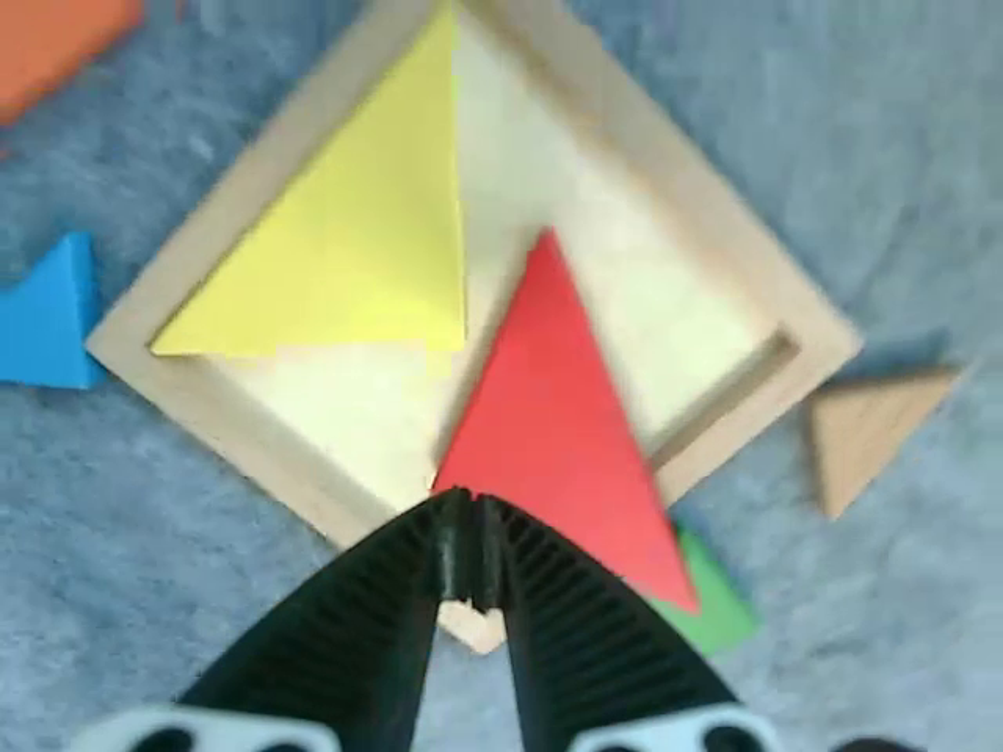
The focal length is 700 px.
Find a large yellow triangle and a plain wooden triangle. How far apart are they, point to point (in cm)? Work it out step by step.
Large yellow triangle: at (369, 249), depth: about 14.6 cm
Plain wooden triangle: at (862, 431), depth: about 16.2 cm
Difference in the image plane: about 11.6 cm
Depth difference = 16.2 - 14.6 = 1.6 cm
Distance = sqrt(difference in the image plane^2 + depth difference^2) = sqrt(11.6^2 + 1.6^2) = 11.7 cm
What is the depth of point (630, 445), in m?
0.163
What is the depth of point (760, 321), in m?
0.159
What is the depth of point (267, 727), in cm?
7.3
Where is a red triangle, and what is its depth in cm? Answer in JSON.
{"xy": [547, 422], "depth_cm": 16.1}
